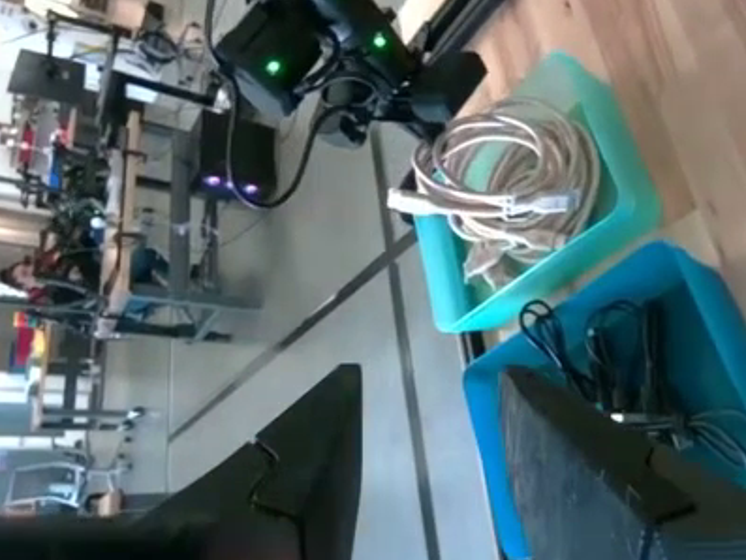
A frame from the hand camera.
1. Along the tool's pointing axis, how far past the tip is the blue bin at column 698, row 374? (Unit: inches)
13.0 inches
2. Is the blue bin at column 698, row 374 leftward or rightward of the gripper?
right
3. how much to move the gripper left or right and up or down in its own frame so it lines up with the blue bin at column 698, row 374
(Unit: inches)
right by 9.5 inches and down by 6.5 inches
